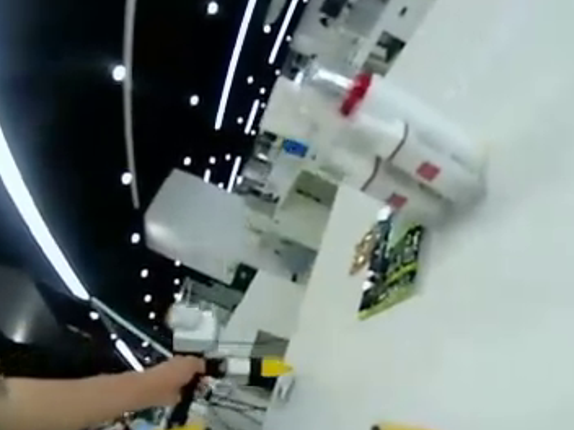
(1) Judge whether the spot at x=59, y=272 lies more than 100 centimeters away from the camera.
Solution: Yes
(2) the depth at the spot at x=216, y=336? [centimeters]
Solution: About 48.3 centimeters from the camera.
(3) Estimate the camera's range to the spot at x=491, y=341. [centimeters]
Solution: I'd estimate 16.0 centimeters.
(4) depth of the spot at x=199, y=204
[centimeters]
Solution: That's 478.2 centimeters.
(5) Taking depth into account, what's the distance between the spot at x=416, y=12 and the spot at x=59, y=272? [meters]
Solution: It's about 3.594 meters.
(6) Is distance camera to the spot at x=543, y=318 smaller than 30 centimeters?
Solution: Yes
